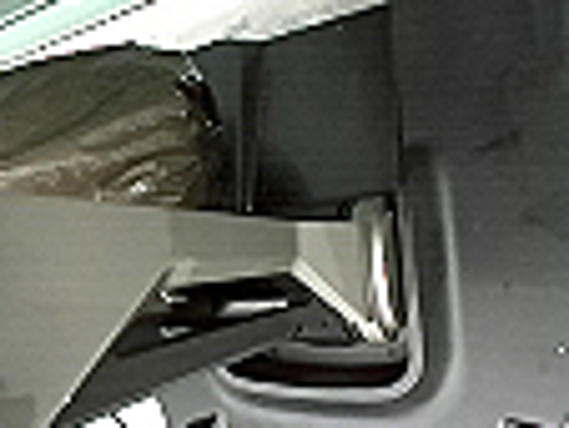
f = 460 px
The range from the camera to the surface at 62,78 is 36.9 centimeters.
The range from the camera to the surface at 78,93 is 35.9 centimeters.
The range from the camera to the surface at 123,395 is 16.8 centimeters.
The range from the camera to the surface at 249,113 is 51.2 centimeters.
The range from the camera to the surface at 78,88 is 36.2 centimeters.
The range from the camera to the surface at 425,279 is 37.9 centimeters.
